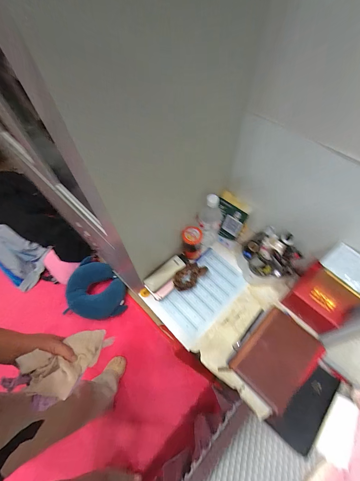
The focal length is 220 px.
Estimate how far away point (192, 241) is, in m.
0.69
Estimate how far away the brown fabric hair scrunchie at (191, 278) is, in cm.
70.6
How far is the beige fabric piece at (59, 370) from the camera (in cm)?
50.2
